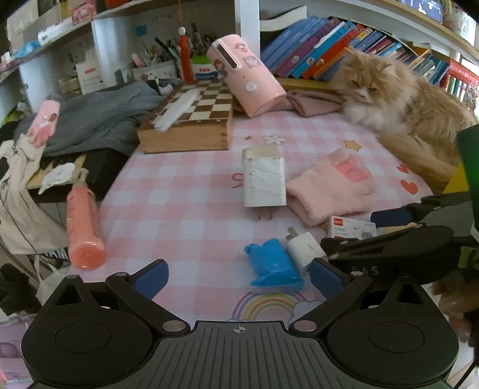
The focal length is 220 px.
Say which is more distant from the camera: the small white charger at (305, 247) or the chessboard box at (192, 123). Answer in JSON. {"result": "chessboard box"}
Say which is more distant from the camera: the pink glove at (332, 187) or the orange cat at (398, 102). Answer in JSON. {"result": "orange cat"}
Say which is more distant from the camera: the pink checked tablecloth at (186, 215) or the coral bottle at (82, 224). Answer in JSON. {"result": "pink checked tablecloth"}
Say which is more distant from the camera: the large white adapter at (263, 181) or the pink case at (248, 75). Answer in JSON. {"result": "pink case"}
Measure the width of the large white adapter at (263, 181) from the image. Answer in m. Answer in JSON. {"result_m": 0.044}
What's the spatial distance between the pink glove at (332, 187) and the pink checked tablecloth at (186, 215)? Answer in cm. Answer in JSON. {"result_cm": 17.5}
